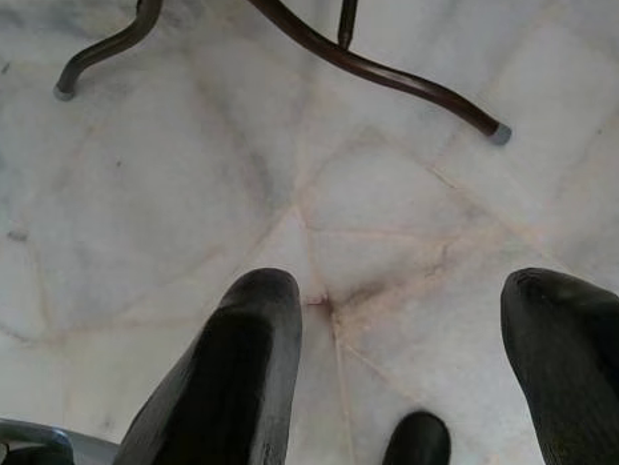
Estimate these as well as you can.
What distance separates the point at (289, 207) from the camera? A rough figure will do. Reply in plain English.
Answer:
Close to 73cm.
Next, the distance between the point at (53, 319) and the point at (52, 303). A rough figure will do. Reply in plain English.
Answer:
Just about 2cm.
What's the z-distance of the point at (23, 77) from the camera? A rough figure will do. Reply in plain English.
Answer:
89cm, roughly.
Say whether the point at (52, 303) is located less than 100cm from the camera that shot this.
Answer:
Yes
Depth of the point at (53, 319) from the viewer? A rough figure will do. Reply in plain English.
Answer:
It's roughly 76cm from the lens.
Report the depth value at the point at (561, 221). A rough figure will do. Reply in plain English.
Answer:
The depth is 65cm.
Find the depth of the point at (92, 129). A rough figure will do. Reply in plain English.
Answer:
About 84cm.
